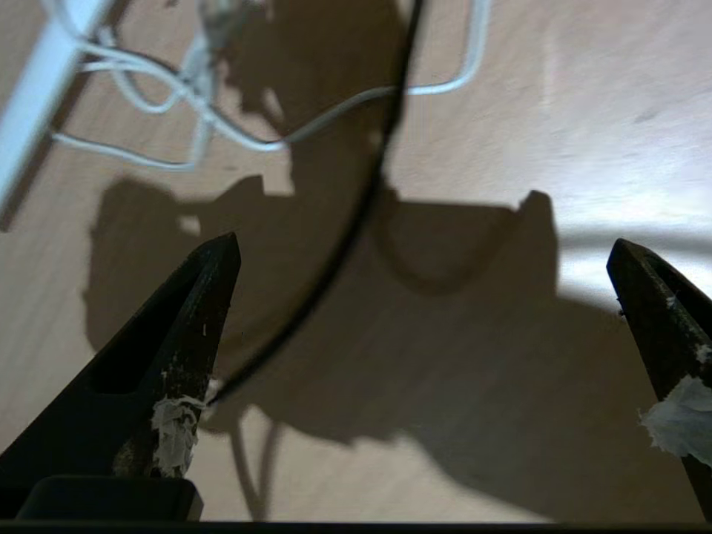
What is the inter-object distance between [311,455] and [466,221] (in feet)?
0.433

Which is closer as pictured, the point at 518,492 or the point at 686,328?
the point at 686,328

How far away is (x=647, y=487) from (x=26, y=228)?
31.1 cm

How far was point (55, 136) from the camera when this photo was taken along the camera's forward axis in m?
0.227

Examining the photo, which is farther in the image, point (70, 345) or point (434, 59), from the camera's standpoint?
point (70, 345)

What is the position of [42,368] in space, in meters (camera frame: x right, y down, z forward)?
(-0.167, 0.055, 0.262)

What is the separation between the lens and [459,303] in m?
0.195

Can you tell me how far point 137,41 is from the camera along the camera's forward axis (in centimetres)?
20.9

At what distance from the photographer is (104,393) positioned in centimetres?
7.2

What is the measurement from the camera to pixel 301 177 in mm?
202

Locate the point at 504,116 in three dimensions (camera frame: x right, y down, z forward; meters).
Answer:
(0.056, -0.056, 0.177)

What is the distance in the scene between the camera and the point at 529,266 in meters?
0.185

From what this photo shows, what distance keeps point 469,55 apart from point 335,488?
0.654ft

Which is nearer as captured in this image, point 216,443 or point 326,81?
point 326,81

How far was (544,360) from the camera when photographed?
7.51 inches

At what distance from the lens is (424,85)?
18.2 centimetres

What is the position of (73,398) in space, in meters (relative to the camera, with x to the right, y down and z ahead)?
(-0.041, 0.019, 0.071)

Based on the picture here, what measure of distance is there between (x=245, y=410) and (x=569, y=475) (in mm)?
150

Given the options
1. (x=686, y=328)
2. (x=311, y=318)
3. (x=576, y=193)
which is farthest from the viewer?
(x=311, y=318)

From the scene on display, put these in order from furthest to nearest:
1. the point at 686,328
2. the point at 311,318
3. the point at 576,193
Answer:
the point at 311,318 > the point at 576,193 > the point at 686,328

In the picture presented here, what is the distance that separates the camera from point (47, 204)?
239mm

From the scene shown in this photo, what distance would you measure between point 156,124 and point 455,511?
0.219 m

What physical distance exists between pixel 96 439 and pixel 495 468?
182 mm
